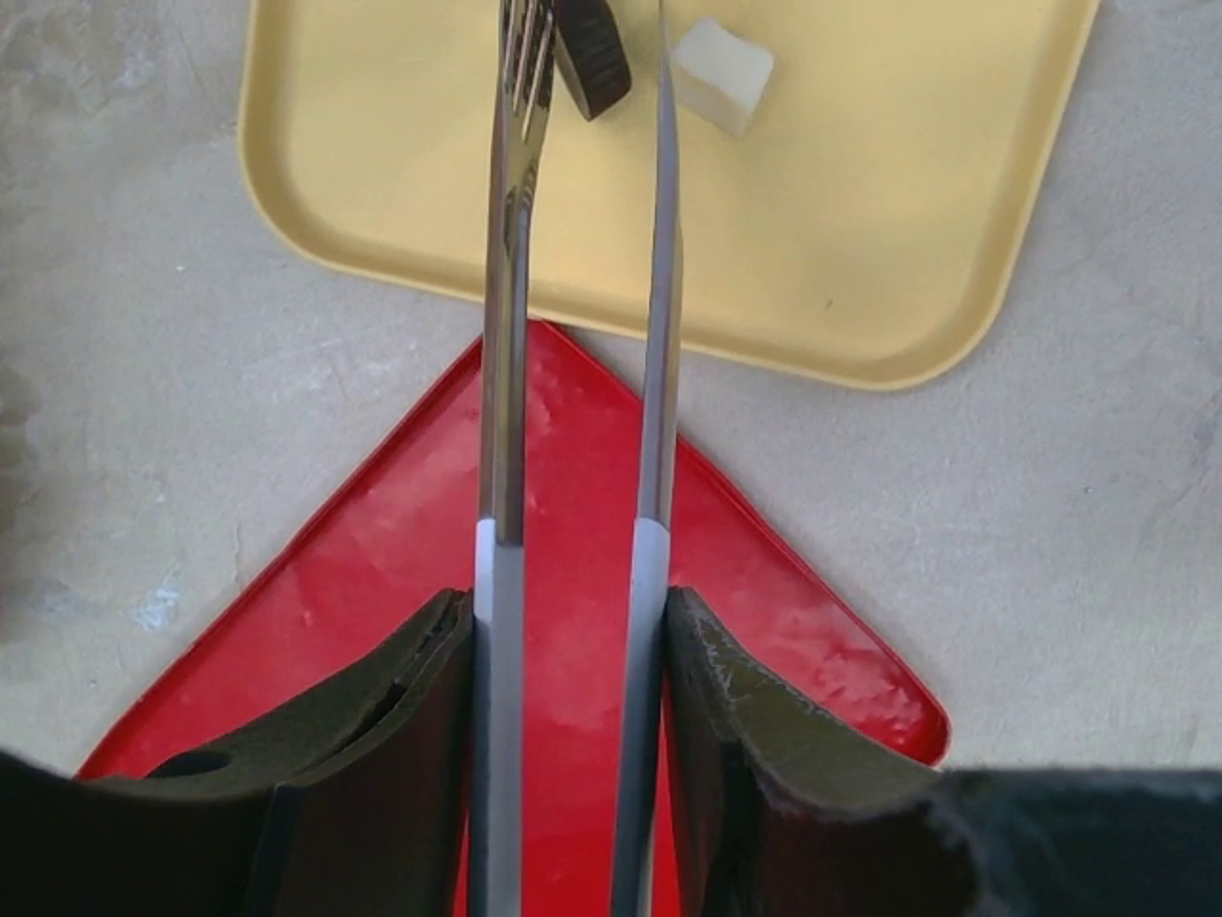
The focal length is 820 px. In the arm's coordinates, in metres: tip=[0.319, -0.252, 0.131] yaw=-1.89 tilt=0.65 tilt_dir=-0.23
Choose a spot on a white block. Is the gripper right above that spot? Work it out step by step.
White block: at (722, 77)
Spot straight below the gripper: (613, 479)
Error right in the picture ≈ 0.029 m
Error up in the picture ≈ 0.112 m
Picture right, in the arm's axes = (cos(yaw), sin(yaw)) = (cos(-1.89), sin(-1.89)) = (-0.314, -0.949)
Picture up, in the arm's axes = (-sin(yaw), cos(yaw)) = (0.949, -0.314)
Move = error right * picture right + error up * picture up = 0.029 * (-0.314, -0.949) + 0.112 * (0.949, -0.314) = (0.097, -0.063) m
Target = tip + move = (0.319, -0.252) + (0.097, -0.063) = (0.416, -0.315) m
Length of the move = sqrt(0.097^2 + (-0.063)^2) = 0.116 m
Lined up (within 0.02 m)? 0.116 >= 0.02, so no
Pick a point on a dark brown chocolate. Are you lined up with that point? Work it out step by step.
Dark brown chocolate: at (594, 58)
Spot straight below the gripper: (613, 479)
Error right in the picture ≈ -0.003 m
Error up in the picture ≈ 0.117 m
Picture right, in the arm's axes = (cos(yaw), sin(yaw)) = (cos(-1.89), sin(-1.89)) = (-0.314, -0.949)
Picture up, in the arm's axes = (-sin(yaw), cos(yaw)) = (0.949, -0.314)
Move = error right * picture right + error up * picture up = -0.003 * (-0.314, -0.949) + 0.117 * (0.949, -0.314) = (0.112, -0.034) m
Target = tip + move = (0.319, -0.252) + (0.112, -0.034) = (0.431, -0.286) m
Length of the move = sqrt(0.112^2 + (-0.034)^2) = 0.117 m
Lined up (within 0.02 m)? 0.117 >= 0.02, so no
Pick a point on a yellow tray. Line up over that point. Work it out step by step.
Yellow tray: at (863, 230)
Spot straight below the gripper: (613, 479)
Error right in the picture ≈ 0.073 m
Error up in the picture ≈ 0.076 m
Picture right, in the arm's axes = (cos(yaw), sin(yaw)) = (cos(-1.89), sin(-1.89)) = (-0.314, -0.949)
Picture up, in the arm's axes = (-sin(yaw), cos(yaw)) = (0.949, -0.314)
Move = error right * picture right + error up * picture up = 0.073 * (-0.314, -0.949) + 0.076 * (0.949, -0.314) = (0.049, -0.093) m
Target = tip + move = (0.319, -0.252) + (0.049, -0.093) = (0.368, -0.345) m
Length of the move = sqrt(0.049^2 + (-0.093)^2) = 0.105 m
Lined up before the move (within 0.02 m)? 0.105 >= 0.02, so no
